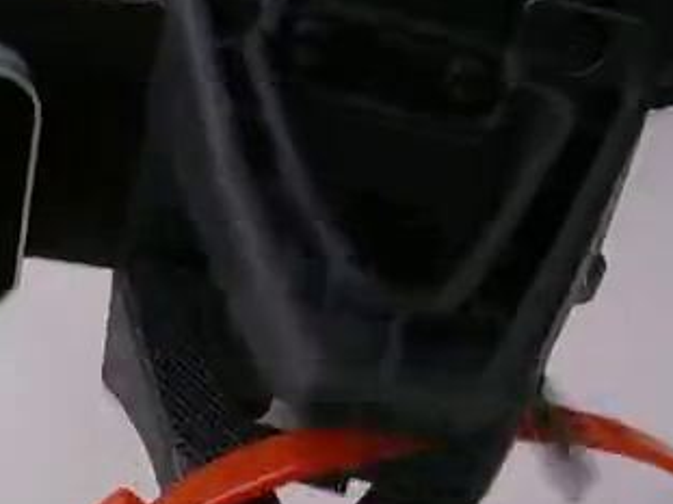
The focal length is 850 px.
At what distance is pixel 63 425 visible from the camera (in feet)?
2.433

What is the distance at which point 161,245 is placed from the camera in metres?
0.129

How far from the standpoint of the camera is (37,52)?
146mm

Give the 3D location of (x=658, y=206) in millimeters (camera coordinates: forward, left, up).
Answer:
(842, -300, 41)

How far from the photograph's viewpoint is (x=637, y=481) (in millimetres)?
624

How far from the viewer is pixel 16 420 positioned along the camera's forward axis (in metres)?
0.695

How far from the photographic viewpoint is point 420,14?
0.123 metres

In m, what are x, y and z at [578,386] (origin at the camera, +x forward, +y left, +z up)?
(0.737, -0.201, -0.114)

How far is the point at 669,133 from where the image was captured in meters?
0.919

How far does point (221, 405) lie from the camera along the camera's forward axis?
11.1cm

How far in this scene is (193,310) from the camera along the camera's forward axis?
12.5 centimetres
